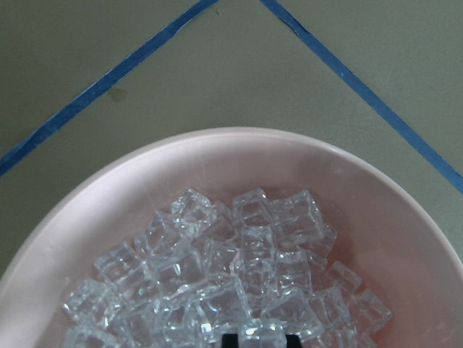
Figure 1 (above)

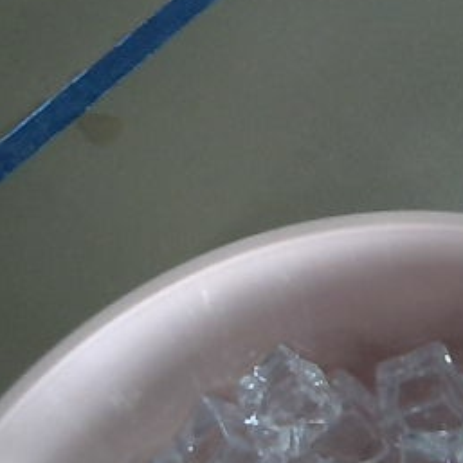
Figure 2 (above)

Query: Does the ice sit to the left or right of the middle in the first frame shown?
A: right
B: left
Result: B
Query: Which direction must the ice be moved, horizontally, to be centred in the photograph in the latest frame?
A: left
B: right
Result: A
